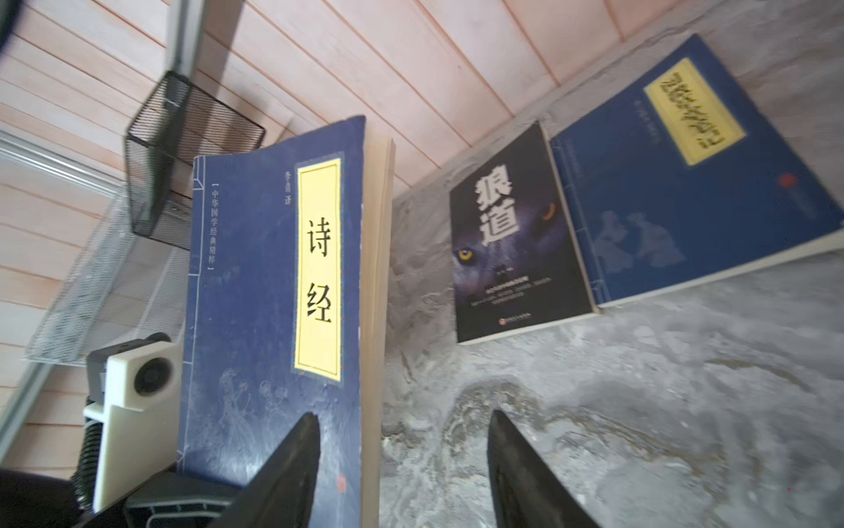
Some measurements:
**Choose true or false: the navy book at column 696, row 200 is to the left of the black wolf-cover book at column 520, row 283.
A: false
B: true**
A

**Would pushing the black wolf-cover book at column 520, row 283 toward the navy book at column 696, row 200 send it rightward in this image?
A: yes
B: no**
A

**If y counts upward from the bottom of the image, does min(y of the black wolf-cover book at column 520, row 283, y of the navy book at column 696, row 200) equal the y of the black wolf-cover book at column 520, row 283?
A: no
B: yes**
B

